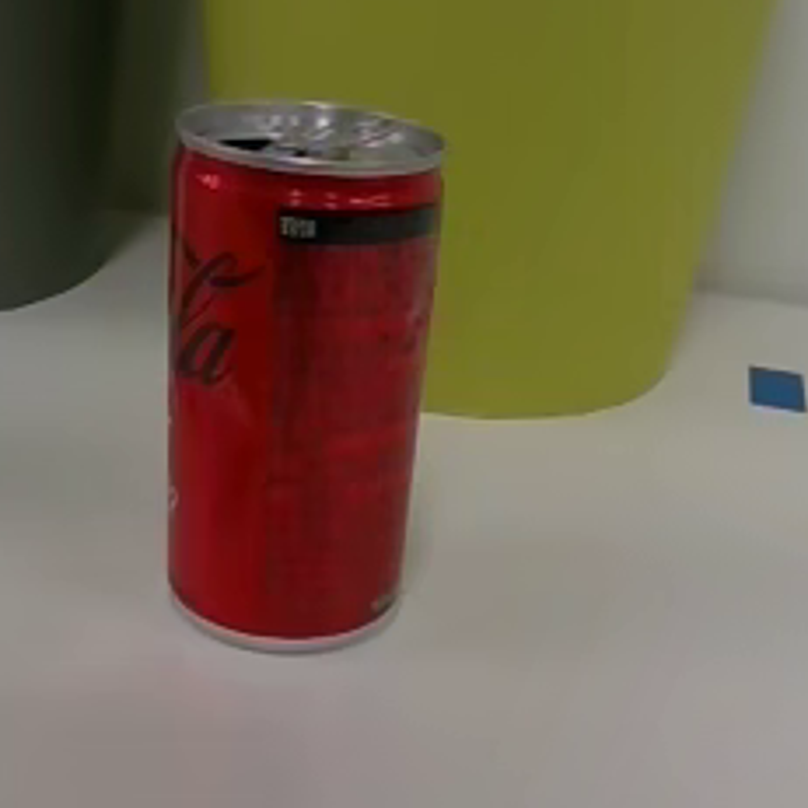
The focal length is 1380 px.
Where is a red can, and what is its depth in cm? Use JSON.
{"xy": [302, 281], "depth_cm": 25.1}
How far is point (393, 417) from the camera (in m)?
0.278
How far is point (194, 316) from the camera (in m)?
0.264
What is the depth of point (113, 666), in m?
0.286
